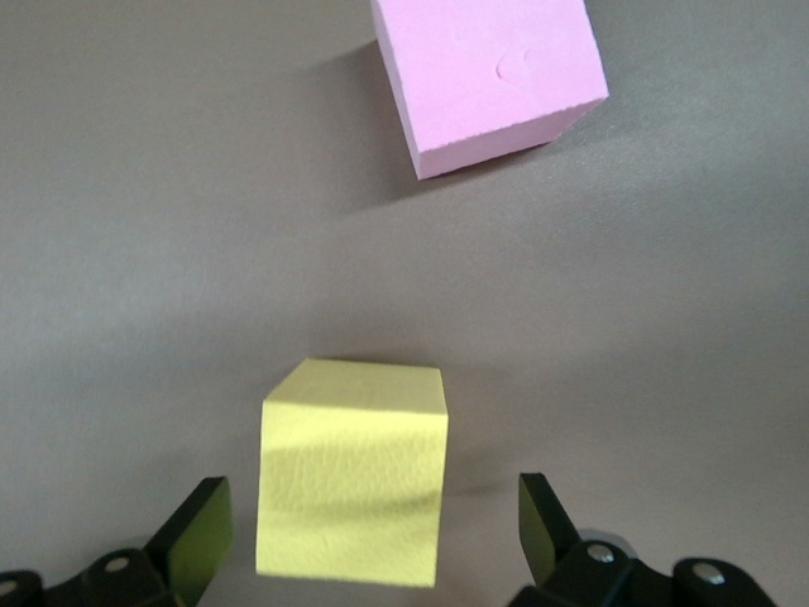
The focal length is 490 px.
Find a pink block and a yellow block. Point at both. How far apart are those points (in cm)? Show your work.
Pink block: at (493, 76), depth ~ 14.5 cm
Yellow block: at (352, 430), depth ~ 15.6 cm
Offset in the image plane ~ 11.7 cm
Depth offset = 15.6 - 14.5 = 1.1 cm
Distance = sqrt(offset in the image plane**2 + depth offset**2) = sqrt(11.7**2 + 1.1**2) = 11.8 cm
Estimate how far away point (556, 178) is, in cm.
20.6
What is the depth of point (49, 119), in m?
0.21
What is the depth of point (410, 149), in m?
0.20
